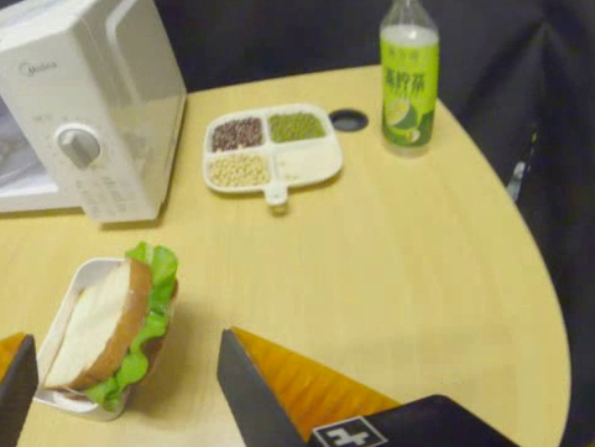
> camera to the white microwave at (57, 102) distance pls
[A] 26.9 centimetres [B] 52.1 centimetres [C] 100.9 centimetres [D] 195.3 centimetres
A
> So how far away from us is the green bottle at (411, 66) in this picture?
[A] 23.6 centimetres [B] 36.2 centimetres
B
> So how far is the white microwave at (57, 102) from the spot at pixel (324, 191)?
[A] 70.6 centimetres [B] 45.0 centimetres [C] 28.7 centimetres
C
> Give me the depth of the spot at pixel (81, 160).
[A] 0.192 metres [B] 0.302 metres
B
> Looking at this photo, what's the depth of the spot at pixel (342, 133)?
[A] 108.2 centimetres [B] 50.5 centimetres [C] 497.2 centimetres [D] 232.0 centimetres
B
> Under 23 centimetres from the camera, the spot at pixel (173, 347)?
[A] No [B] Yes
A
